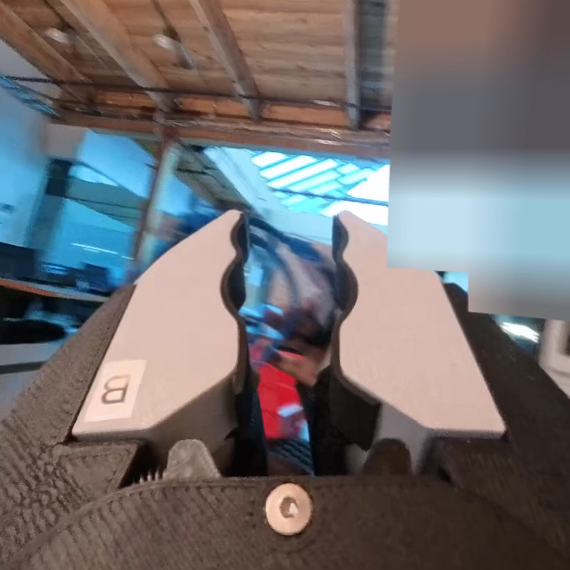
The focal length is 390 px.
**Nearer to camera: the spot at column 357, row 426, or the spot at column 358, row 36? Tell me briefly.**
The closer one is the spot at column 357, row 426.

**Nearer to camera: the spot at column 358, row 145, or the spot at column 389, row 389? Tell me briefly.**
The closer one is the spot at column 389, row 389.

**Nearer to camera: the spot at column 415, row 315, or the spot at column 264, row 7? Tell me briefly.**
The closer one is the spot at column 415, row 315.

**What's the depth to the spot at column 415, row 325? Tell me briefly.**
That's 3.2 in.

